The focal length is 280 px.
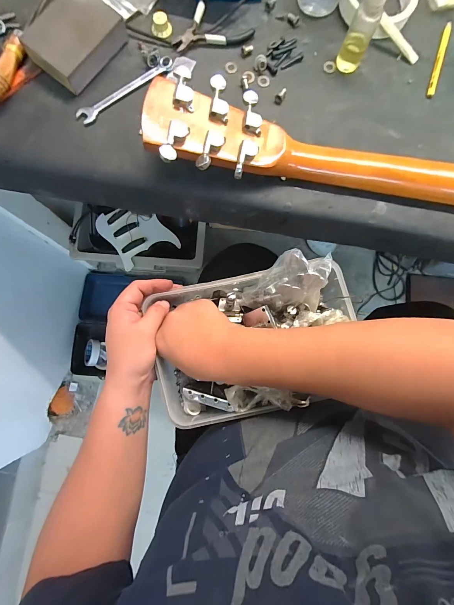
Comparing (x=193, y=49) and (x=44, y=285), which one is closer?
(x=193, y=49)

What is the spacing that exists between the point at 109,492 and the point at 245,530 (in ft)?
0.640

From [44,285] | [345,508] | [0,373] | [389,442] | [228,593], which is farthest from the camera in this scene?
[44,285]

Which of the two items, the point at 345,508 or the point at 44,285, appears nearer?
the point at 345,508

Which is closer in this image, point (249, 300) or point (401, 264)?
point (249, 300)

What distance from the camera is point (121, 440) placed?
323mm

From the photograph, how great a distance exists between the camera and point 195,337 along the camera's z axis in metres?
0.327

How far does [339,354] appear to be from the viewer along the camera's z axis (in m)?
0.278

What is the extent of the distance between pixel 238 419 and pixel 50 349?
0.780m

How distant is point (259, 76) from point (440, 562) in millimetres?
489

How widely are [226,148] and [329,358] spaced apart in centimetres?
24.7

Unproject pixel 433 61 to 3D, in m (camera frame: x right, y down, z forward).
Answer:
(0.263, -0.306, 0.368)

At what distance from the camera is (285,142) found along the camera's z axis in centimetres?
31.5

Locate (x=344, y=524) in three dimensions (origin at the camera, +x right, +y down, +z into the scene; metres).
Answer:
(0.092, 0.174, 0.210)

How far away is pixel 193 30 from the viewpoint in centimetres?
35.6

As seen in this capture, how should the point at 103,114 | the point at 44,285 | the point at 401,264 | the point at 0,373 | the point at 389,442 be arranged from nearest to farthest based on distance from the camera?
1. the point at 389,442
2. the point at 103,114
3. the point at 0,373
4. the point at 44,285
5. the point at 401,264

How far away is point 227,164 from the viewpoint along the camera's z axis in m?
0.306

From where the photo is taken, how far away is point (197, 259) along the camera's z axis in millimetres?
847

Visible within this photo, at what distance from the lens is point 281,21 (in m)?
0.372

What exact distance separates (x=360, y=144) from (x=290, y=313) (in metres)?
0.227

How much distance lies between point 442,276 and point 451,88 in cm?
89.5

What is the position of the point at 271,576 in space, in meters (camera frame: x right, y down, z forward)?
(0.028, 0.174, 0.168)

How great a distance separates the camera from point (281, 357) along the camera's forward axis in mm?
296
